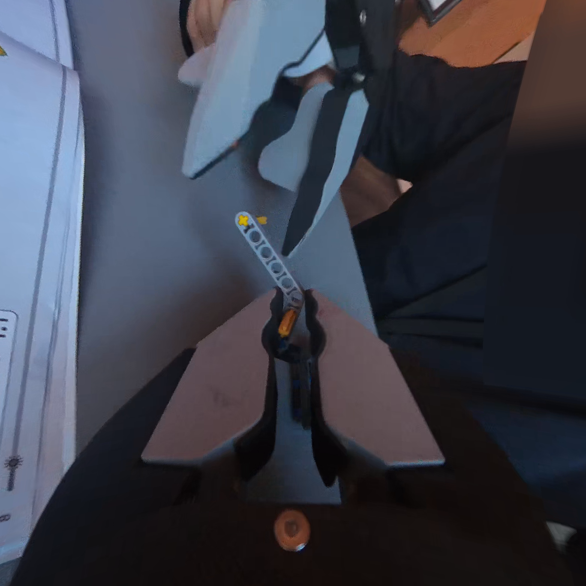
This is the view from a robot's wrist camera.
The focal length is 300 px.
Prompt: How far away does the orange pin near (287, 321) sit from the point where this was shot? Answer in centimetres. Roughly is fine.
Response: The orange pin near (287, 321) sits about 12 centimetres away.

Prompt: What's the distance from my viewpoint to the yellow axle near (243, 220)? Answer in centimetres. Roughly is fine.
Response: Roughly 13 centimetres.

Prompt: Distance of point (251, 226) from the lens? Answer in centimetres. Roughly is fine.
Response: Looks like 13 centimetres.

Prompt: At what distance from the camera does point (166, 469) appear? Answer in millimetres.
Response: Around 60 millimetres.

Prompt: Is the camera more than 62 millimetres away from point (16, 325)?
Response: yep

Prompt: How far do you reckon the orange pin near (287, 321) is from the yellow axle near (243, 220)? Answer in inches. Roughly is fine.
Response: ~2 inches

